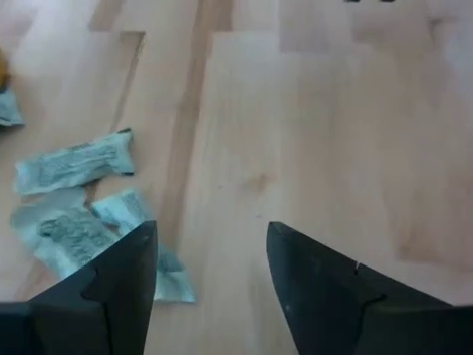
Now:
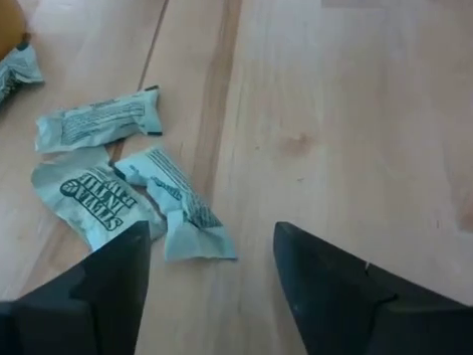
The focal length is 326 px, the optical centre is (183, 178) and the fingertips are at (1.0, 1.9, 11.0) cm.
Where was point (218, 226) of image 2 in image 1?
[179, 270]
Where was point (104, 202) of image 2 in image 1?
[79, 242]
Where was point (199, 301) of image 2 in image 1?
[164, 339]
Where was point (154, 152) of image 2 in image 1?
[126, 193]
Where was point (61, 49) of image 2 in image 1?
[40, 92]
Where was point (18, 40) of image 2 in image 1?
out of view
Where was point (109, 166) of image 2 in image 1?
[85, 207]
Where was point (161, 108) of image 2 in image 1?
[133, 149]
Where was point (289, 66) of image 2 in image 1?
[250, 108]
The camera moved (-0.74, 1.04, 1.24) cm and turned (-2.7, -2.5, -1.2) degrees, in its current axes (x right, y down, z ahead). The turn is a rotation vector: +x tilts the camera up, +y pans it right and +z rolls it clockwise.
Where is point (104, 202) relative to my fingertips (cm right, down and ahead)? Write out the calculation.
Same point in image 1: (79, 242)
Lens distortion: small
Corrected for the turn = (79, 242) rotated by (2.7, 2.5, 1.2) degrees = (94, 223)
Disparity in y = 223 − 202 = 21 px
Pixels from centre = 223 − 178 = 45 px
Depth = (focal length × move down − pixels from centre × move ahead) / disparity = (326 × 1.04 − 45 × 1.24) / 21 = (339.04 − 55.8) / 21 = 283.24 / 21 = 13.5 cm
Right of the camera = (x − centre x) × depth / focal length = (104 − 183) × 13.5 / 326 = -3.3 cm
Down from the camera = (y − centre y) × depth / focal length = (202 − 178) × 13.5 / 326 = 1.0 cm
Offset = (right, down, depth) − fingertips = (-3.3, 1.0, 13.5) − (1.0, 1.9, 11.0) = (-4.3, -0.9, 2.5) cm
Between the fingers? no
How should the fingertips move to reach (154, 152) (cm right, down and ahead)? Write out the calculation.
Same point in image 1: (126, 193)
Lens distortion: small
Corrected for the turn = (126, 193) rotated by (2.7, 2.5, 1.2) degrees = (140, 177)
Disparity in y = 177 − 152 = 25 px
Pixels from centre = 177 − 178 = -1 px
Depth = (focal length × move down − pixels from centre × move ahead) / disparity = (326 × 1.04 − (-1) × 1.24) / 25 = (339.04 − (-1.24)) / 25 = 340.28 / 25 = 13.6 cm
Right of the camera = (x − centre x) × depth / focal length = (154 − 183) × 13.6 / 326 = -1.2 cm
Down from the camera = (y − centre y) × depth / focal length = (152 − 178) × 13.6 / 326 = -1.1 cm
Offset = (right, down, depth) − fingertips = (-1.2, -1.1, 13.6) − (1.0, 1.9, 11.0) = (-2.2, -3.0, 2.6) cm
Between the fingers? no
